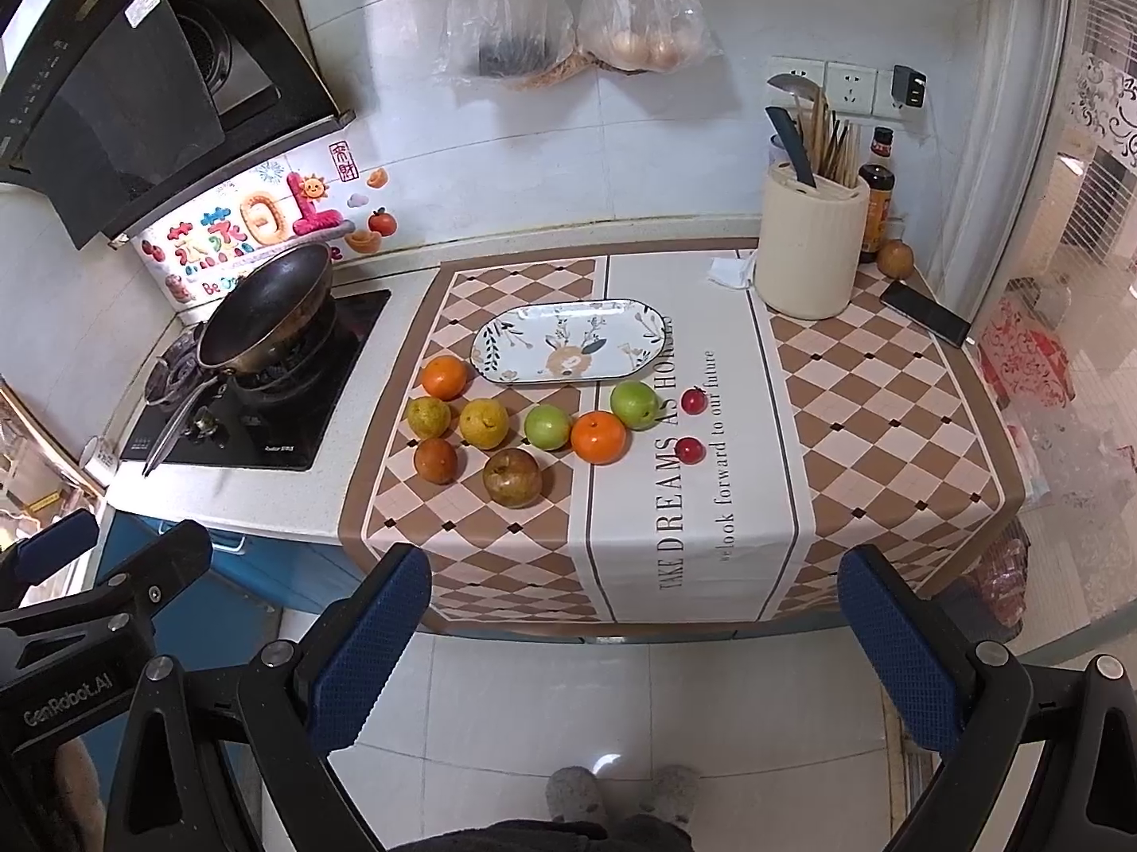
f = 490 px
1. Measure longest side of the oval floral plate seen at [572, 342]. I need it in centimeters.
28.4cm
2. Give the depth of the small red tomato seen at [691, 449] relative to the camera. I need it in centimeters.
56.9cm
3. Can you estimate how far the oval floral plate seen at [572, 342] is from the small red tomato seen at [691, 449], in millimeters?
251mm
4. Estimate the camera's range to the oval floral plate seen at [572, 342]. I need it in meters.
0.704m
